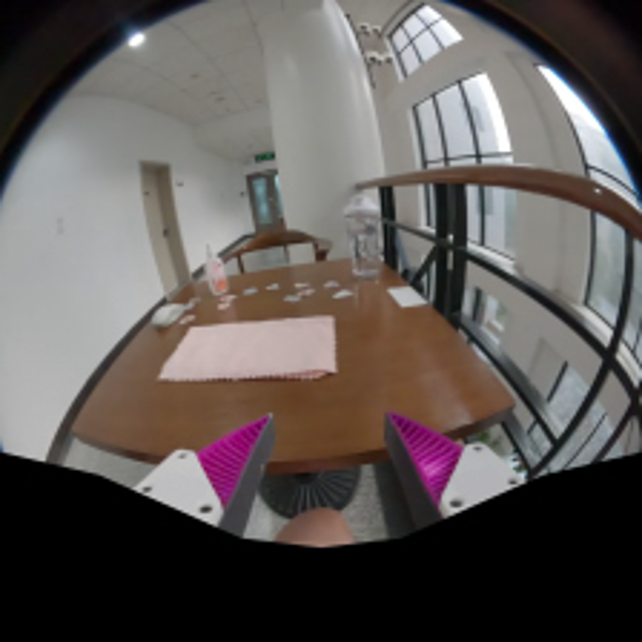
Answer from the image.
### Is it more than 19 centimeters from the camera to the pale pink towel?
Yes.

### How much is the distance from the spot at pixel (362, 339) to the spot at pixel (236, 351) in cm? Number only.
20.8

### Find a brown wooden table. Give the pixel, then the depth in cm.
(345, 379), 32.0 centimeters

### How far away from the viewer does the spot at pixel (253, 293) sit in cm? Number only.
64.8

### For this image, is the wooden chair less than 270 centimeters away from the camera?
Yes.

